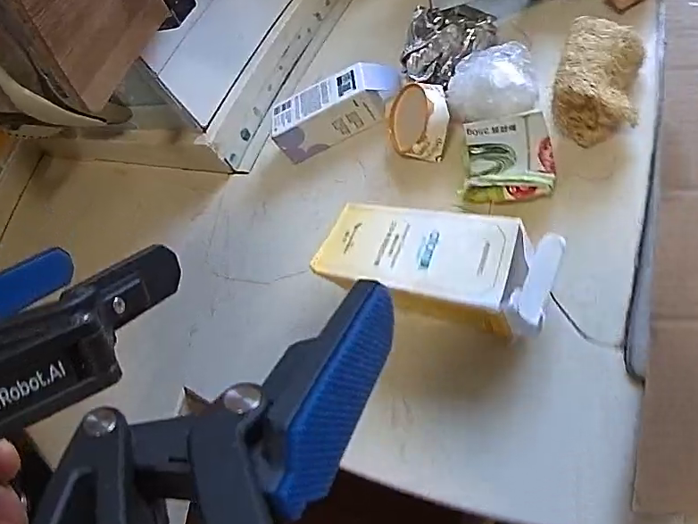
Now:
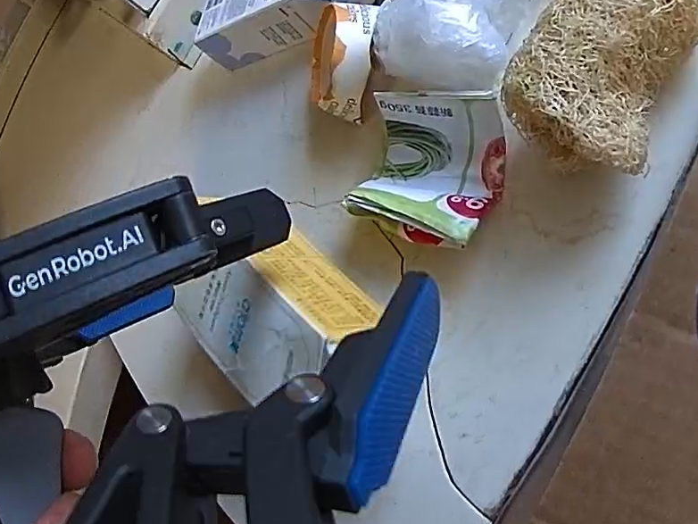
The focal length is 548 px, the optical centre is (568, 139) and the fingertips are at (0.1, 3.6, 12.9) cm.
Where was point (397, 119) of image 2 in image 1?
[477, 142]
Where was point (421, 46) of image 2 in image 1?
[493, 89]
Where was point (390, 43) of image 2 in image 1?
[469, 93]
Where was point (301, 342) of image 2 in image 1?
[494, 236]
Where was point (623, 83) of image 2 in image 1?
[614, 84]
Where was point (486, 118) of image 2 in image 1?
[536, 126]
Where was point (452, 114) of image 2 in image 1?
[516, 128]
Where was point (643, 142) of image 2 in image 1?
[634, 107]
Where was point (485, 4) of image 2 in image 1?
[519, 64]
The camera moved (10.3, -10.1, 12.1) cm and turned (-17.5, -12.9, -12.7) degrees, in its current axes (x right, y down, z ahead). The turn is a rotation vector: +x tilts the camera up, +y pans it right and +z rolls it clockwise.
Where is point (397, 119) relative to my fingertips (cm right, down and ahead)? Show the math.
Same point in image 1: (477, 142)
Lens distortion: small
Without the rotation = (477, 142) rotated by (17.5, 12.9, 12.7) degrees = (621, -36)
Disparity in x = 621 − 397 = 224 px
Pixels from centre = 621 − 568 = 53 px
Depth = (focal length × move right − pixels from centre × move ahead) ÷ disparity = (548 × 10.3 − 53 × 12.1) ÷ 224 = (5644.4 − 641.3) ÷ 224 = 5003.1 ÷ 224 = 22.3 cm
Right of the camera ≈ -7.2 cm
Down from the camera ≈ -0.8 cm
From the fingertips = (right, down, depth) − fingertips = (-7.2, -0.8, 22.3) − (0.1, 3.6, 12.9) = (-7.3, -4.4, 9.4) cm
Is that point where the fingertips would close? no
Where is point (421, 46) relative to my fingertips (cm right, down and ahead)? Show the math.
Same point in image 1: (493, 89)
Lens distortion: small
Without the rotation = (493, 89) rotated by (17.5, 12.9, 12.7) degrees = (650, -92)
Disparity in x = 650 − 421 = 229 px
Pixels from centre = 650 − 568 = 82 px
Depth = (focal length × move right − pixels from centre × move ahead) ÷ disparity = (548 × 10.3 − 82 × 12.1) ÷ 229 = (5644.4 − 992.2) ÷ 229 = 4652.2 ÷ 229 = 20.3 cm
Right of the camera ≈ -5.6 cm
Down from the camera ≈ -3.5 cm
From the fingertips = (right, down, depth) − fingertips = (-5.6, -3.5, 20.3) − (0.1, 3.6, 12.9) = (-5.7, -7.1, 7.4) cm
Is that point where the fingertips would close? no
